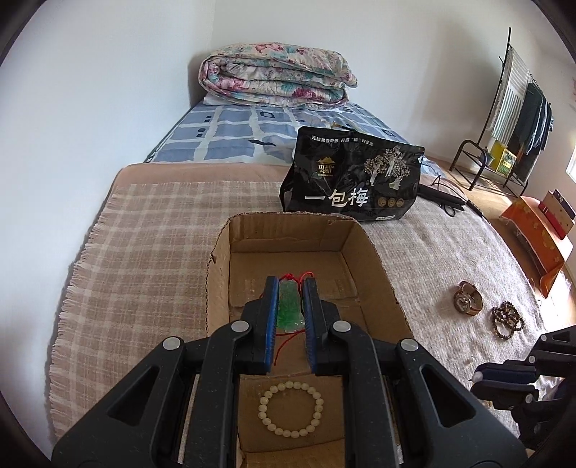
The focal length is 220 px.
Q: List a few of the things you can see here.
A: Bed, folded bedding, black pouch, divided box, bracelets, hanging clothes
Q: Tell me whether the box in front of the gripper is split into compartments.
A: Yes, it has dividers inside.
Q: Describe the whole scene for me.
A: A gripper with dark fingers reaches over a brown compartment box on a cloth-covered surface, with a green item on a red cord near its fingertips. A black pouch with pale writing stands behind the box, and bracelets lie to the right. Further back there is a bed with folded bedding and a rack with clothes hanging on it.
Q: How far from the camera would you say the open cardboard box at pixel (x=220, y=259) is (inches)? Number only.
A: 9.0
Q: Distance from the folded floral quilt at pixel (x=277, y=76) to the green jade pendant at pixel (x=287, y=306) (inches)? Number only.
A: 40.5
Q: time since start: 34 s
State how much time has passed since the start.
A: 34 s
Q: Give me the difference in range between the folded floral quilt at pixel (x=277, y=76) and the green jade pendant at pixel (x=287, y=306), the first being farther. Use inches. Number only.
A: 28.5
